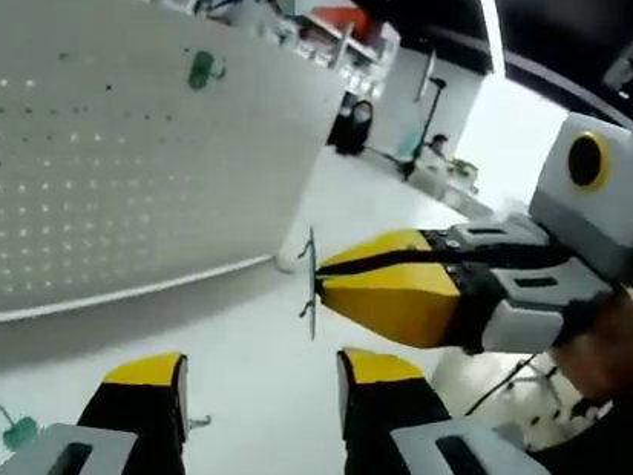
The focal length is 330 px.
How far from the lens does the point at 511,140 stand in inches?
178.50

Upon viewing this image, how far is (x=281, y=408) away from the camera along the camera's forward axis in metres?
0.36

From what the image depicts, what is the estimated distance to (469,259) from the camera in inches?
5.37

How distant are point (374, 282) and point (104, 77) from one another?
0.940 ft

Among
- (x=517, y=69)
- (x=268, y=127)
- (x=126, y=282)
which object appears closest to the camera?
(x=126, y=282)

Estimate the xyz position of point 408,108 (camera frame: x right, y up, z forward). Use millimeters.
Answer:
(1623, 2112, 5056)

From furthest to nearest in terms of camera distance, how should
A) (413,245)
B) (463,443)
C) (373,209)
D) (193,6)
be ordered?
(193,6)
(373,209)
(413,245)
(463,443)

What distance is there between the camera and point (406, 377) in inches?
3.53

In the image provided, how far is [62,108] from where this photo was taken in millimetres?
206

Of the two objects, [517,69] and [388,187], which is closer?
[388,187]

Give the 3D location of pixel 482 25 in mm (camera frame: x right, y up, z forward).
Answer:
(2427, 2722, 3331)

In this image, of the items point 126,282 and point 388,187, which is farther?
point 388,187

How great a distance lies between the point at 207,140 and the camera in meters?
0.37

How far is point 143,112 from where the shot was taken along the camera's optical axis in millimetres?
279

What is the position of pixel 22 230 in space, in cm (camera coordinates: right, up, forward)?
(-29.2, -0.3, 22.9)

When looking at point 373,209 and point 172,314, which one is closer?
point 172,314

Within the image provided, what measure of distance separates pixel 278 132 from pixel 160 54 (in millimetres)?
226

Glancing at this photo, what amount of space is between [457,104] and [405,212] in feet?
15.07

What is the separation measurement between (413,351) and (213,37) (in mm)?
577

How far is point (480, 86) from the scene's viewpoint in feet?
15.28

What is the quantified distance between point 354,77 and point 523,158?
3.08 metres

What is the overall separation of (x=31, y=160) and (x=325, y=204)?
89.9 cm

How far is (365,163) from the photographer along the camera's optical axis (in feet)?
6.74
